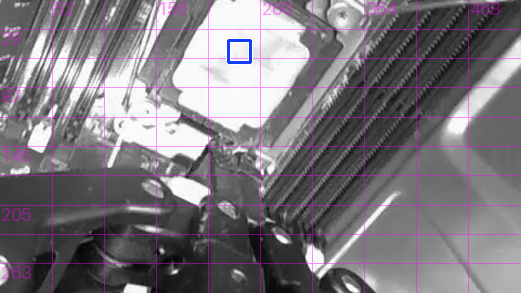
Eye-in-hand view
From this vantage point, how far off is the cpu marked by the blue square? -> 0.189 m.
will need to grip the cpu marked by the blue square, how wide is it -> 0.043 m.
